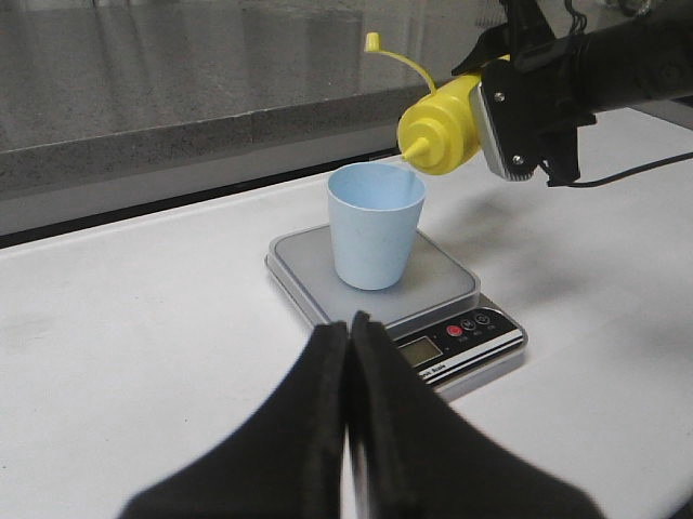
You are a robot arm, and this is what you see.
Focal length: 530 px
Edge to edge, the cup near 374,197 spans 6.4 cm.
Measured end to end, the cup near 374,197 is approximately 10.2 cm.
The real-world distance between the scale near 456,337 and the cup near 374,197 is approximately 13.1 cm.
